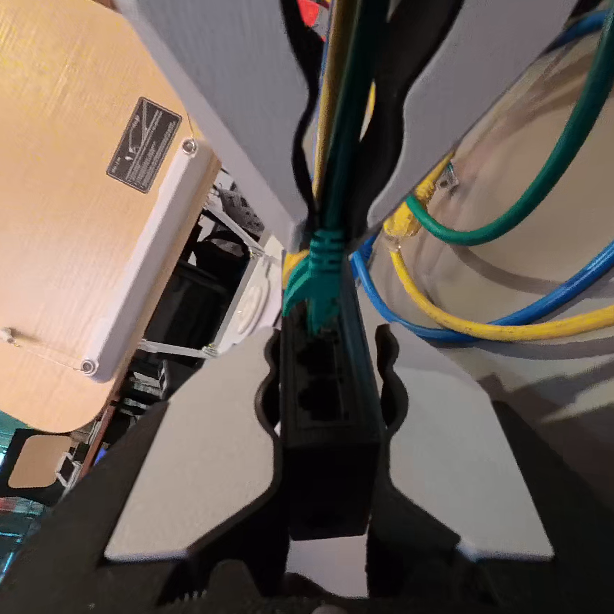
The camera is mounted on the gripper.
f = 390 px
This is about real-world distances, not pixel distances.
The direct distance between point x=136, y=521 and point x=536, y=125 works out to 22.8 cm.
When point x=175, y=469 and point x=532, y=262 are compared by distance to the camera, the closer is point x=175, y=469.
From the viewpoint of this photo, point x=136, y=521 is 6.4 cm away.
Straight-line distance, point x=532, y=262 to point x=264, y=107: 13.6 cm.
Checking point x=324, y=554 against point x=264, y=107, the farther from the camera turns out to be point x=324, y=554.
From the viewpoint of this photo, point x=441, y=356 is 10.5 cm away.
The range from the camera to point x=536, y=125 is 19.4 cm.
